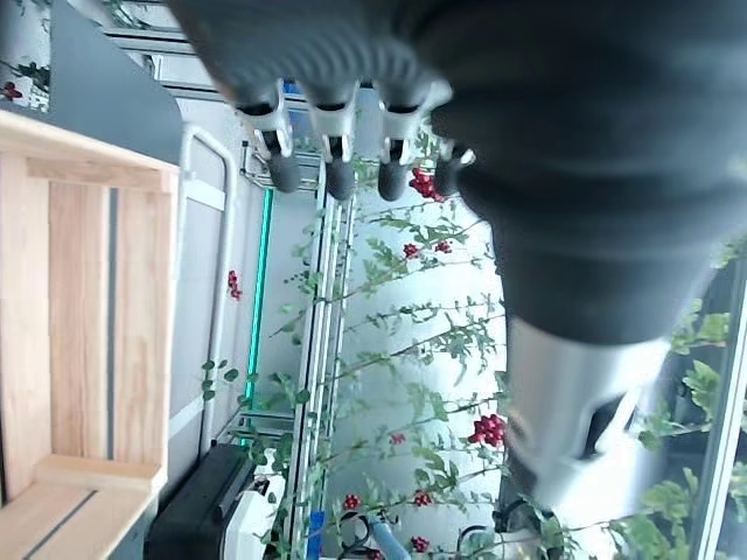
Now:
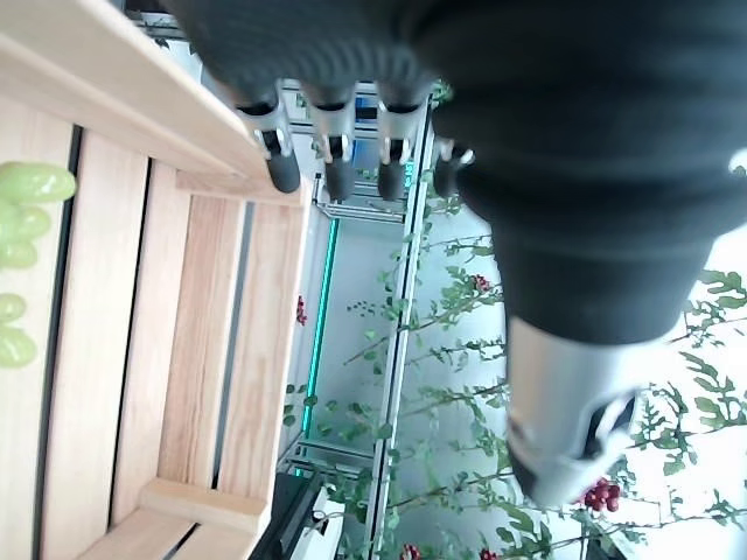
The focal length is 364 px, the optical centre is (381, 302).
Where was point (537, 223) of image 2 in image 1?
on the gripper
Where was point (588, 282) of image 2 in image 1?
on the gripper
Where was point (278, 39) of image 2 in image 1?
on the gripper
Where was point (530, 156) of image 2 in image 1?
on the gripper
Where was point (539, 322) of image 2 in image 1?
on the gripper
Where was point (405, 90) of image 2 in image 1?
on the gripper
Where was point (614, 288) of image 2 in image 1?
on the gripper
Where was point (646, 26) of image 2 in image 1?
on the gripper
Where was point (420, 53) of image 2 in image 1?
on the gripper
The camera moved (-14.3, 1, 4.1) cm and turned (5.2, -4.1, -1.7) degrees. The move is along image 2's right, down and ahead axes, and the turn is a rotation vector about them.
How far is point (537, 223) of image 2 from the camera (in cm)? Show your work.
Same point in image 1: it moves with the camera, so can't triangulate
Estimated depth ≈ 6.3 cm
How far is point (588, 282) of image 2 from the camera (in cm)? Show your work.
Same point in image 1: it moves with the camera, so can't triangulate
Estimated depth ≈ 6.3 cm
